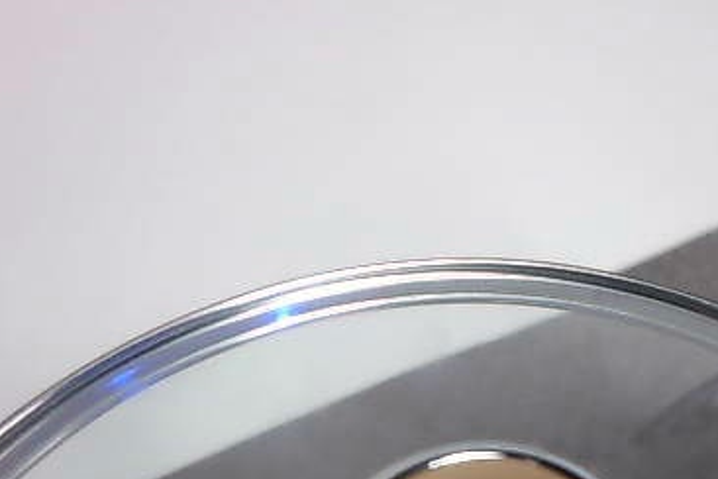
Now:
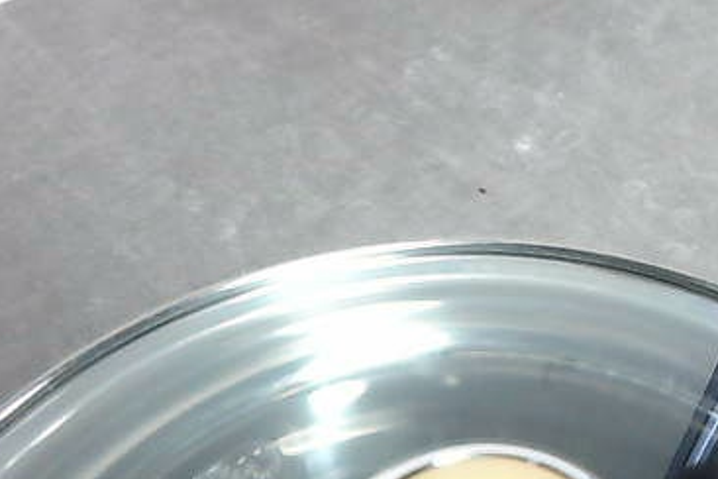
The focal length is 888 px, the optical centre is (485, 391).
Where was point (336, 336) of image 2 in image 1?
out of view
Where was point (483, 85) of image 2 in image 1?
hidden
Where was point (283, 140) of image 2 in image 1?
out of view
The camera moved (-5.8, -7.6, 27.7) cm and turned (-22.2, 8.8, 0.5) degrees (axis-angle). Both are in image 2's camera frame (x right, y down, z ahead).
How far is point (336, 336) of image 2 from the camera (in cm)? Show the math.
In image 1: out of view, so can't triangulate
Depth ≈ 19.8 cm
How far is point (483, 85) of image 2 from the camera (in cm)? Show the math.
In image 1: hidden, so can't triangulate
Depth ≈ 50.1 cm
